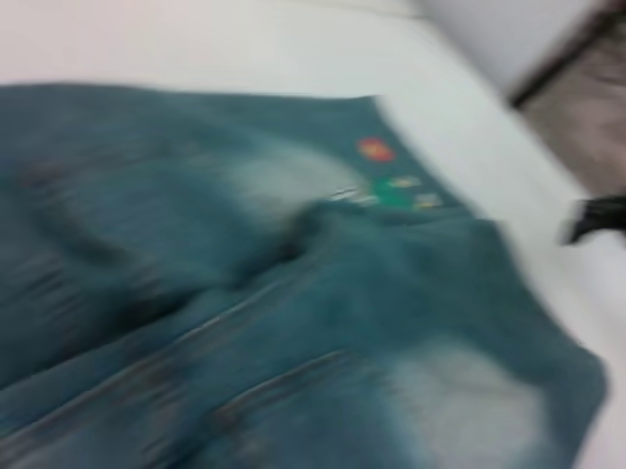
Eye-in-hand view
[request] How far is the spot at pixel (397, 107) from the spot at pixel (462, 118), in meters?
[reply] 0.122
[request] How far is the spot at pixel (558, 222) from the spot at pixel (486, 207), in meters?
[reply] 0.140
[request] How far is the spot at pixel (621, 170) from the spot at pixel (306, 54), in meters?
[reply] 2.658
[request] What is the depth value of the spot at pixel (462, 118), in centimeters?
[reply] 65.9
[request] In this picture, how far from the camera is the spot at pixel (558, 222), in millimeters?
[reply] 665
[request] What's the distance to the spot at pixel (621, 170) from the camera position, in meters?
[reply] 2.749
